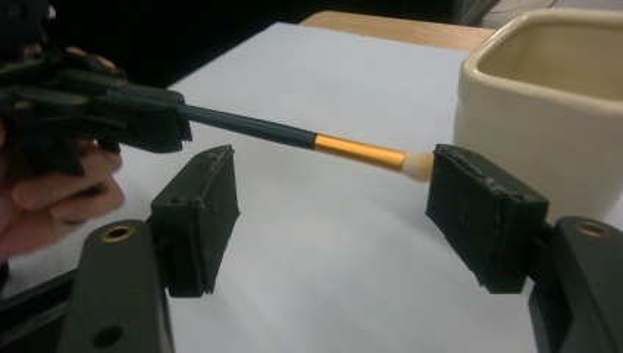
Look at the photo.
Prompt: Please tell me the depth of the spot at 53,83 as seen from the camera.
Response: Maybe 178 mm.

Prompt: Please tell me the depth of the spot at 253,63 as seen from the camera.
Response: Maybe 490 mm.

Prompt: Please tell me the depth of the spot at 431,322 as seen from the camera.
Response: Maybe 183 mm.

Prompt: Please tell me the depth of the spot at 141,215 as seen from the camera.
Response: Maybe 309 mm.

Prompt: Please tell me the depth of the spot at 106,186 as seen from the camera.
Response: Maybe 227 mm.

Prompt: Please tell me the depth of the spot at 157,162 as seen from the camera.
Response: Maybe 369 mm.

